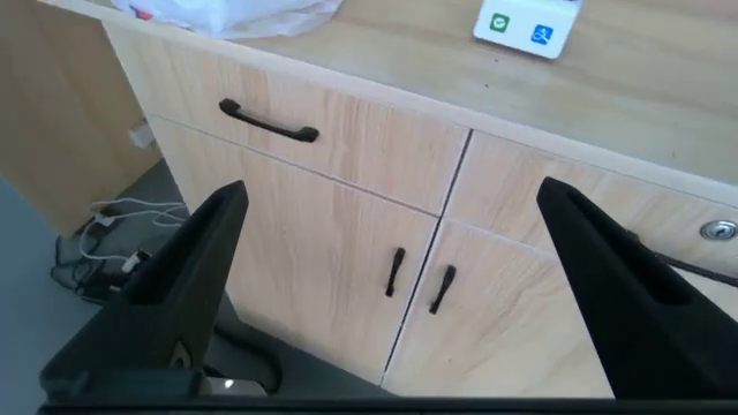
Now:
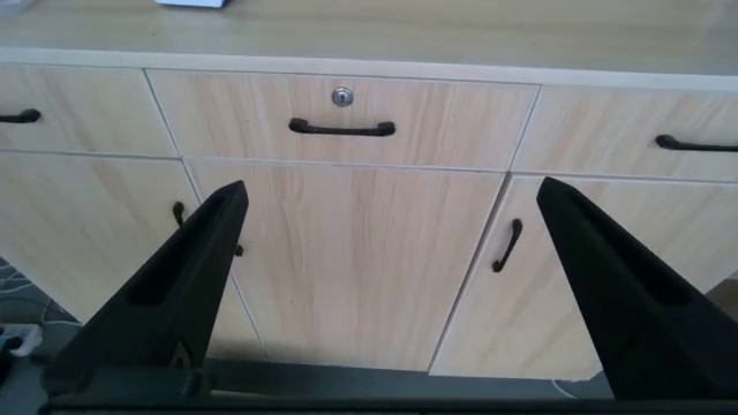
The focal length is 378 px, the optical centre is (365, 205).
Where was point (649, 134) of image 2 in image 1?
out of view
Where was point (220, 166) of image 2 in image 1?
[497, 242]
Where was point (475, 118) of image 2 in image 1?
out of view
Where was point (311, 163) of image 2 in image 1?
hidden
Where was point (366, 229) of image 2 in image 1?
hidden
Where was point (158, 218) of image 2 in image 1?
[378, 257]
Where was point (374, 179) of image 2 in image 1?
hidden
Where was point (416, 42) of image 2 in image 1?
out of view
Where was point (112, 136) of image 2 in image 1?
[399, 184]
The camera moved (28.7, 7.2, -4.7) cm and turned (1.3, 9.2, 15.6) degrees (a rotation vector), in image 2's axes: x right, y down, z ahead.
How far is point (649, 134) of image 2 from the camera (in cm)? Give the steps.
Same point in image 1: out of view, so can't triangulate
Estimated depth: about 45.2 cm
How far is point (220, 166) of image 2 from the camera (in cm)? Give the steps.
Same point in image 1: (497, 242)
Lens distortion: small
Without the rotation = (497, 242) rotated by (-1.3, -9.2, -15.6) degrees = (439, 221)
Shift in x = 439 - 220 = 219 px
Pixels from centre = 439 - 365 = 74 px
Depth = (focal length * move right - pixels from centre * move ahead) / shift = (378 * 28.7 - 74 * (-4.7)) / 219 = (10848.6 - (-347.8)) / 219 = 11196.4 / 219 = 51.1 cm
